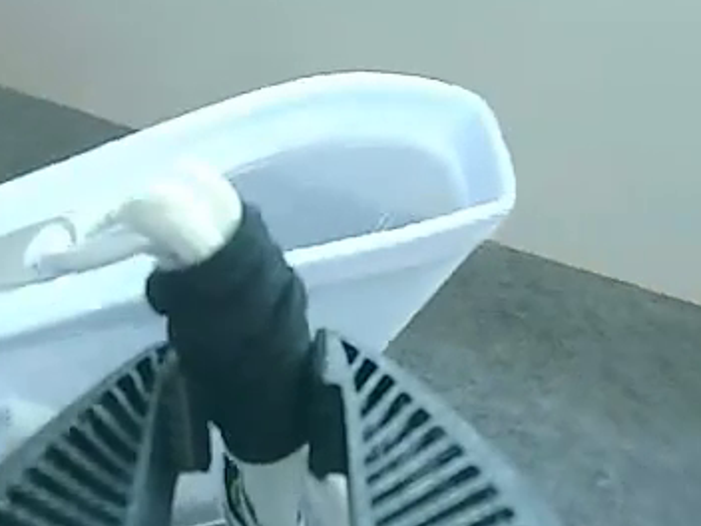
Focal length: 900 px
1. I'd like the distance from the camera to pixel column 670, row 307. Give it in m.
Pixel column 670, row 307 appears at a camera distance of 0.514 metres.
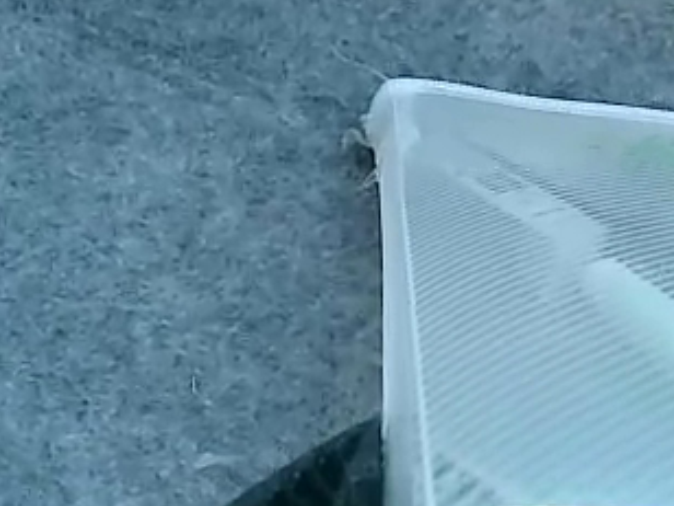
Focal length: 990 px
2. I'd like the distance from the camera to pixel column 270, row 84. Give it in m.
Pixel column 270, row 84 appears at a camera distance of 0.284 metres.
